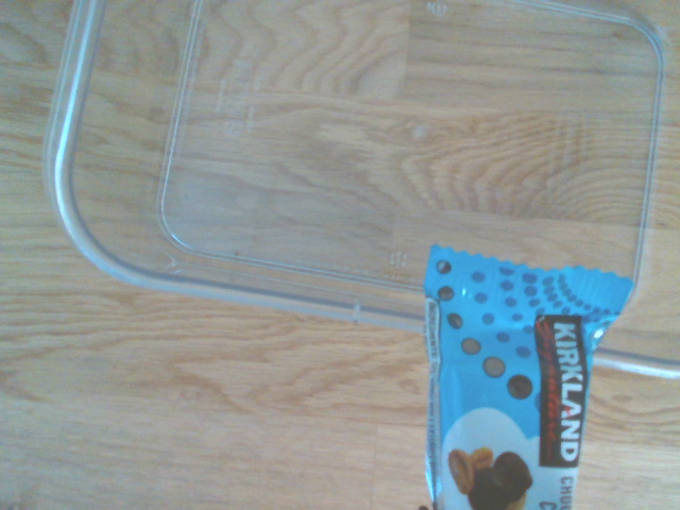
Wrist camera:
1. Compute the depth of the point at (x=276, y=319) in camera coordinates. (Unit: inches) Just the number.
11.6
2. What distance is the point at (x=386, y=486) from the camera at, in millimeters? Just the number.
291
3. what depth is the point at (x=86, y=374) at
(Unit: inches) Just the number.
11.3
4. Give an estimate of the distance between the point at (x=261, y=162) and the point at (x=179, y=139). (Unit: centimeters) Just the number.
4.0
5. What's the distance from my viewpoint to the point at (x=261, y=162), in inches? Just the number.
11.9
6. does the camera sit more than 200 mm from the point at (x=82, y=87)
yes
